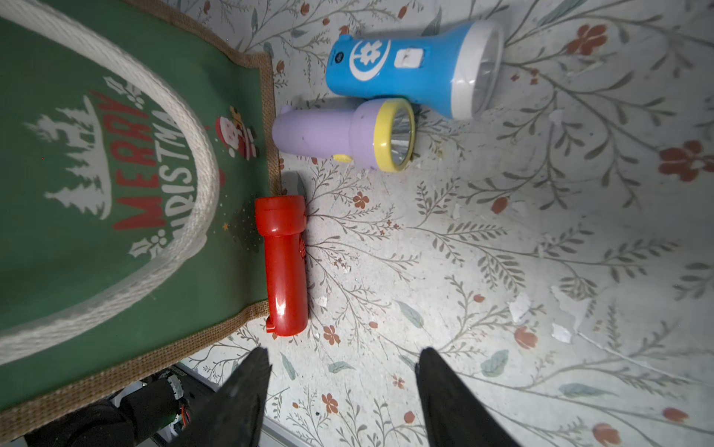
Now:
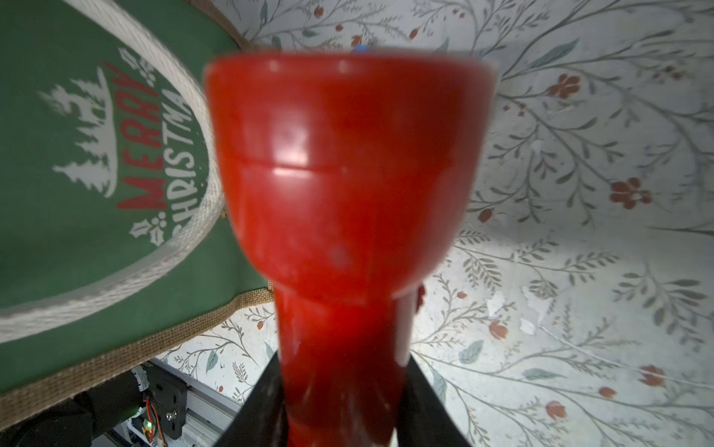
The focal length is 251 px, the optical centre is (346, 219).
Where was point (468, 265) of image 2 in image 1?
[484, 263]
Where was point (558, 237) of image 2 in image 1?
[592, 224]
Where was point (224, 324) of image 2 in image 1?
[243, 334]
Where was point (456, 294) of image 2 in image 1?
[473, 297]
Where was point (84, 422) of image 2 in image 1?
[126, 429]
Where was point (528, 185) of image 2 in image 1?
[550, 165]
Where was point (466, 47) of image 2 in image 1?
[462, 15]
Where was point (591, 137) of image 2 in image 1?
[627, 96]
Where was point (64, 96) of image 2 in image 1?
[51, 124]
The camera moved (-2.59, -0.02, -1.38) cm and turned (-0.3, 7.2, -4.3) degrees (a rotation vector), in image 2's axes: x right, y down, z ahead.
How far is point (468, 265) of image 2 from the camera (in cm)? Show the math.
In image 1: (484, 263)
Lens distortion: small
With the camera's turn undone = (484, 263) rotated by (0.3, -7.2, 4.3) degrees = (442, 268)
Parallax in x = 442 - 468 = -26 px
Pixels from centre = 442 - 346 = 96 px
Depth = (focal length · move right - pixels from centre · move ahead) / parallax = (251 · (-2.59) - 96 · (-1.38)) / (-26) = (-650.09 - (-132.48)) / (-26) = -517.61 / (-26) = 19.9 cm
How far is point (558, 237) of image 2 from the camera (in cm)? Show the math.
In image 1: (592, 224)
Lens distortion: small
With the camera's turn undone = (592, 224) rotated by (0.3, -7.2, 4.3) degrees = (536, 238)
Parallax in x = 536 - 558 = -22 px
Pixels from centre = 536 - 346 = 190 px
Depth = (focal length · move right - pixels from centre · move ahead) / parallax = (251 · (-2.59) - 190 · (-1.38)) / (-22) = (-650.09 - (-262.2)) / (-22) = -387.89 / (-22) = 17.6 cm
